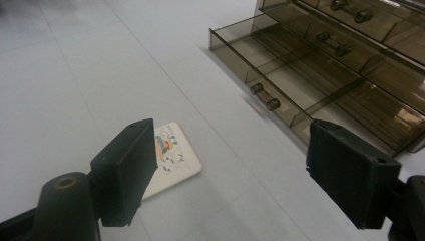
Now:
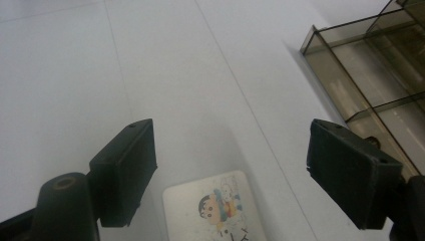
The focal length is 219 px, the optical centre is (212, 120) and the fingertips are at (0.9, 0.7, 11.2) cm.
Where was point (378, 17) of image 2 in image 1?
[254, 18]
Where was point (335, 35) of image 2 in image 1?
[228, 34]
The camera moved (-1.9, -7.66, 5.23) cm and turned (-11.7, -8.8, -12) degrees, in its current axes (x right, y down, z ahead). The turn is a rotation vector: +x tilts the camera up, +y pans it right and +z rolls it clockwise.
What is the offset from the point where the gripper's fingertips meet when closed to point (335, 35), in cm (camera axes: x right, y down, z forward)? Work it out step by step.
Same point in image 1: (228, 34)
Lens distortion: small
Without the rotation = (228, 34) rotated by (11.7, 8.8, 12) degrees = (292, -17)
Shift in y = -17 - 35 = -52 px
Pixels from centre = -17 - 120 = -137 px
Depth = (focal length × move down - pixels from centre × move ahead) / shift = (219 × (-7.66) - (-137) × 5.23) / (-52) = (-1677.54 - (-716.51)) / (-52) = -961.03 / (-52) = 18.5 cm
Right of the camera = (x - centre x) × depth / focal length = (335 - 212) × 18.5 / 219 = 10.4 cm
Down from the camera = (y - centre y) × depth / focal length = (35 - 120) × 18.5 / 219 = -7.2 cm
From the fingertips = (right, down, depth) - fingertips = (10.4, -7.2, 18.5) - (0.9, 0.7, 11.2) = (9.5, -7.9, 7.3) cm
Between the fingers? no
